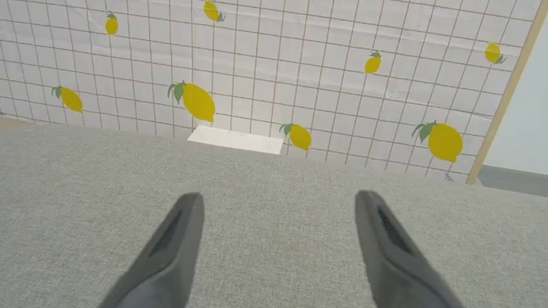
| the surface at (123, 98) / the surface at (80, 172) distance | 676 millimeters |
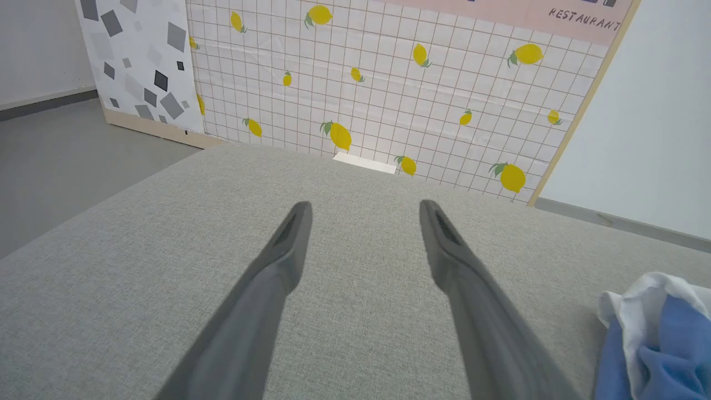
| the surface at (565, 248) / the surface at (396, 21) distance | 710 millimeters |
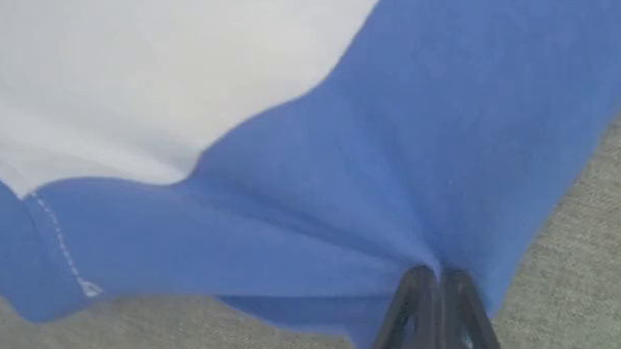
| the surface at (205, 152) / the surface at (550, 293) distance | 96 millimeters |
